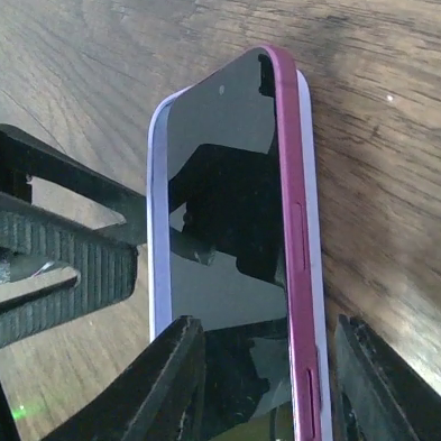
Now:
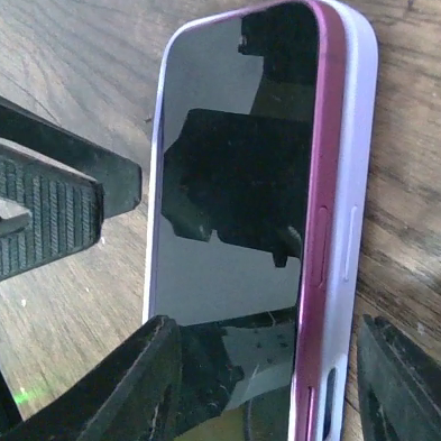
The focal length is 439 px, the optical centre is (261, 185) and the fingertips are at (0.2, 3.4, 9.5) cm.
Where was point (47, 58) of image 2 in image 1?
[71, 108]
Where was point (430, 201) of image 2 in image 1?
[380, 294]
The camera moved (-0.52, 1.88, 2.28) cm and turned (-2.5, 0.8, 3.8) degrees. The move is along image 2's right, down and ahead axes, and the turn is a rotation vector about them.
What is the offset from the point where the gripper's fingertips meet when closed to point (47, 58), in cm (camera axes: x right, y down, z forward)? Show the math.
Match in image 1: (71, 108)
Lens distortion: small
Without the rotation = (71, 108) rotated by (2.5, -0.8, -3.8) degrees = (57, 101)
Shift in y = 101 - 58 = 43 px
Pixels from centre = 101 - 185 = -84 px
Depth = (focal length × move down - pixels from centre × move ahead) / shift = (439 × 1.88 - (-84) × 2.28) / 43 = (825.32 - (-191.52)) / 43 = 1016.84 / 43 = 23.6 cm
Right of the camera ≈ -11.7 cm
Down from the camera ≈ -6.9 cm
Offset = (right, down, depth) - fingertips = (-11.7, -6.9, 23.6) - (0.2, 3.4, 9.5) = (-11.9, -10.3, 14.1) cm
Would the fingertips close on that exact spot? no
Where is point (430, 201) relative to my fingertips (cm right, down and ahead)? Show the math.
Match in image 1: (380, 294)
Lens distortion: small
Without the rotation = (380, 294) rotated by (2.5, -0.8, -3.8) degrees = (379, 266)
Shift in y = 266 - 201 = 65 px
Pixels from centre = 266 - 185 = 81 px
Depth = (focal length × move down - pixels from centre × move ahead) / shift = (439 × 1.88 - 81 × 2.28) / 65 = (825.32 - 184.68) / 65 = 640.64 / 65 = 9.9 cm
Right of the camera = (x - centre x) × depth / focal length = (430 - 261) × 9.9 / 439 = 3.8 cm
Down from the camera = (y - centre y) × depth / focal length = (201 - 185) × 9.9 / 439 = 0.4 cm
Offset = (right, down, depth) - fingertips = (3.8, 0.4, 9.9) - (0.2, 3.4, 9.5) = (3.6, -3.0, 0.4) cm
Would the fingertips close on that exact spot? no
